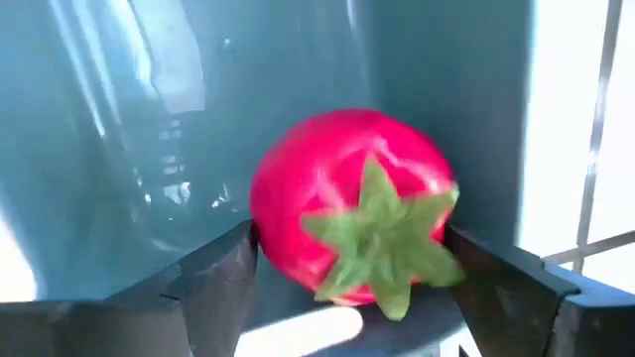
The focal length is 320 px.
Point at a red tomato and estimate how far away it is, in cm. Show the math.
Pixel: (355, 193)
Endpoints: (255, 221), (450, 210)
Span in pixels = √((450 - 255)² + (221 - 210)²) = 195 px
Actual span ≈ 5.8 cm
Depth = focal length · actual span / span in pixels = 320 · 5.8 / 195 = 9.5 cm
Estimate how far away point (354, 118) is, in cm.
9.7
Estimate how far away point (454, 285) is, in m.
0.093
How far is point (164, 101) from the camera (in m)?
0.136
